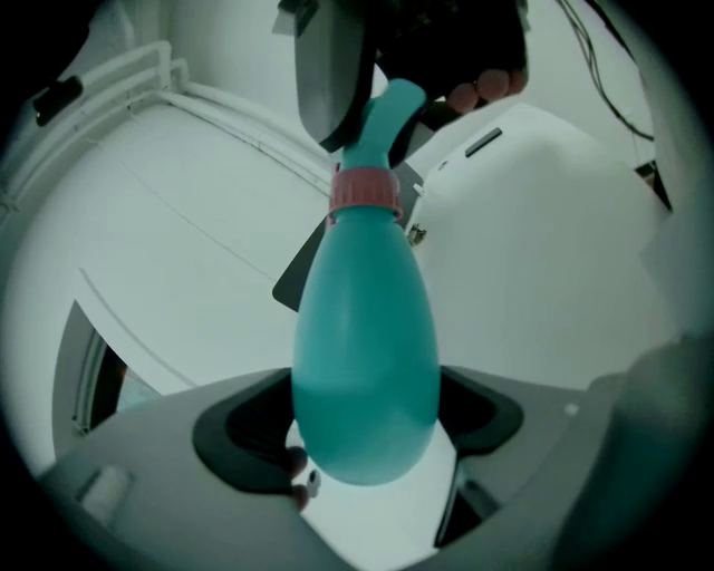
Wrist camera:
Q: Need depth of point (263, 331) from the camera. I need it in inches.
A: 20.2 inches
Q: Would you say point (479, 218) lies more than 17 inches from where the camera is? True or false?
A: false
Q: Say whether point (213, 252) sits closer to the lens than point (425, 168) does. True or false?
A: true
Q: Range to point (365, 322)? I need it in inches.
A: 2.5 inches
Q: If I'm looking through this camera, how far away is point (500, 305)? I need it in inches.
A: 7.2 inches
Q: For this image, determine the depth of point (453, 195). I need it in inches.
A: 16.7 inches
Q: How far does point (213, 252) sit from point (365, 322)? I need it in inches.
A: 26.8 inches
